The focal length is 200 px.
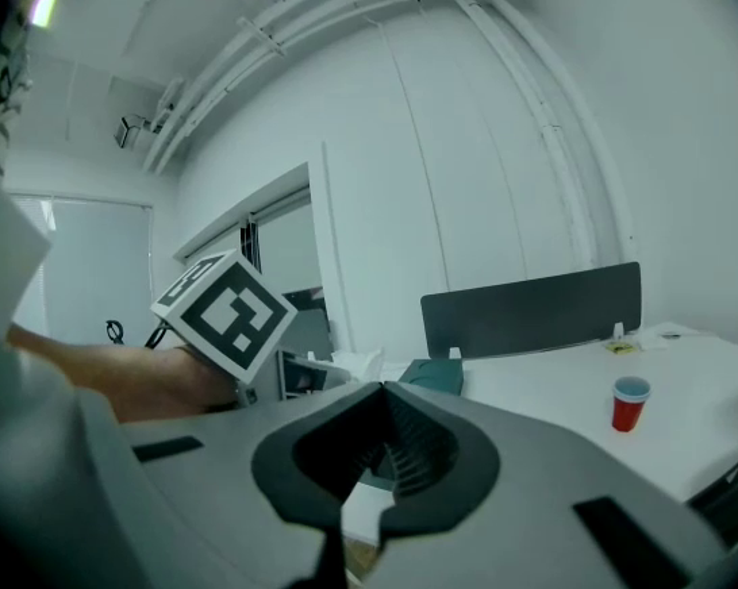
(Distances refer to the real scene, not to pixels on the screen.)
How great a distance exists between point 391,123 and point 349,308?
0.89 meters

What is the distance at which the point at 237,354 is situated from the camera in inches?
4.54

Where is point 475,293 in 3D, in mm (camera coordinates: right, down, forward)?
(345, 0, 615)

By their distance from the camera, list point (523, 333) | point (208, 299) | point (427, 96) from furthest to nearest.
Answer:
1. point (427, 96)
2. point (523, 333)
3. point (208, 299)

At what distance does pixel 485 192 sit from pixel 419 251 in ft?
1.16

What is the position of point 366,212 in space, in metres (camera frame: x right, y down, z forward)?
(-0.013, -0.361, 0.864)

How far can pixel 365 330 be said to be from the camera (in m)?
0.93

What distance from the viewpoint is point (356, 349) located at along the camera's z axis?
0.96m

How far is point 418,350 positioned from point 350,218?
0.66m

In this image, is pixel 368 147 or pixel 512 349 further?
pixel 368 147

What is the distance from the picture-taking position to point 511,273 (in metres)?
0.66

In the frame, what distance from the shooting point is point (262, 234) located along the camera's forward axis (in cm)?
140.5

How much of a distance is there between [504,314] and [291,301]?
1.22 m

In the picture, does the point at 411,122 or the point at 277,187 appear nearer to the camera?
the point at 411,122

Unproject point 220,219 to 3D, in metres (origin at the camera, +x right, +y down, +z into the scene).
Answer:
(-1.178, -0.575, 1.387)

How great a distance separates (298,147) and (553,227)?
1.32 meters

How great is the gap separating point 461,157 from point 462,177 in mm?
92

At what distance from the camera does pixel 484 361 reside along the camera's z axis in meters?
0.62

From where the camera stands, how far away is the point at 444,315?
667 mm

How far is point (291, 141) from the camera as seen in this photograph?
3.316ft

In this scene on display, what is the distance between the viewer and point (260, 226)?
1410mm

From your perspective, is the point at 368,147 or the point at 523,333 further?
the point at 368,147

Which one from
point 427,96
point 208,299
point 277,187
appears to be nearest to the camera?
point 208,299
